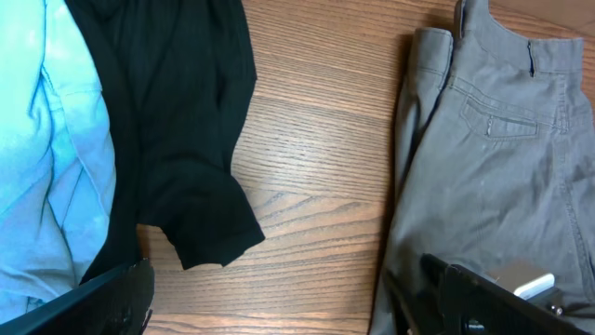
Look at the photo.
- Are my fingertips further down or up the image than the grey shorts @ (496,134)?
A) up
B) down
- B
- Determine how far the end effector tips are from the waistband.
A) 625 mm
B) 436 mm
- B
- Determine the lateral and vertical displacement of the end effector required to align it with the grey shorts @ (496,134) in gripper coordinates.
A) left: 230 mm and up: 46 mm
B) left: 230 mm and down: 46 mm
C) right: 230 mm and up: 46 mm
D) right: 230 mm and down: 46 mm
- D
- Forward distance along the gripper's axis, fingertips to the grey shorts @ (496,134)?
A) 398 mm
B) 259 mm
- B
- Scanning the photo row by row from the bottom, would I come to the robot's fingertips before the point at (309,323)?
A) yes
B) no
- B
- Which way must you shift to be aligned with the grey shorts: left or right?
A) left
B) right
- B
